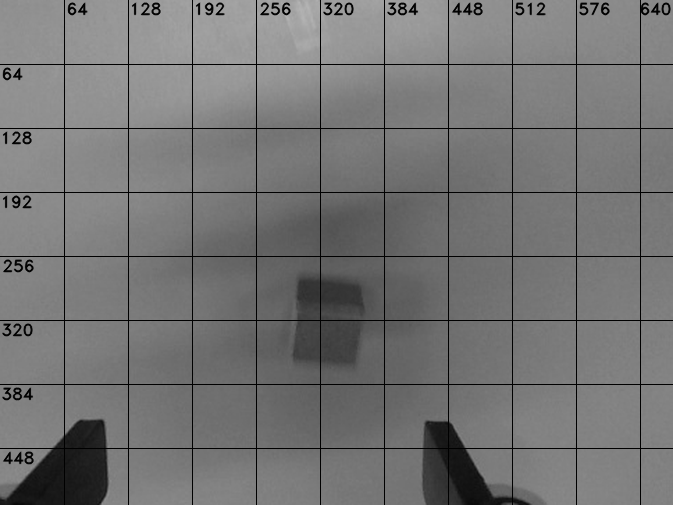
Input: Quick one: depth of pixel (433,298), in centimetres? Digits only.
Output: 43.2
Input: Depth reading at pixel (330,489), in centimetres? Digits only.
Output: 50.1
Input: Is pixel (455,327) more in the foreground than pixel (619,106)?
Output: no
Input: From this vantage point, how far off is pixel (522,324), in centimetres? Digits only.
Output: 44.6
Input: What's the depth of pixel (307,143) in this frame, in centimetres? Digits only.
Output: 37.8
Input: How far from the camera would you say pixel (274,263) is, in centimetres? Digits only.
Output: 41.2
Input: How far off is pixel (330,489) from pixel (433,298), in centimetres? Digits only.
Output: 20.9
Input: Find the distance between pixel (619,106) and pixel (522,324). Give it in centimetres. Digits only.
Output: 17.8
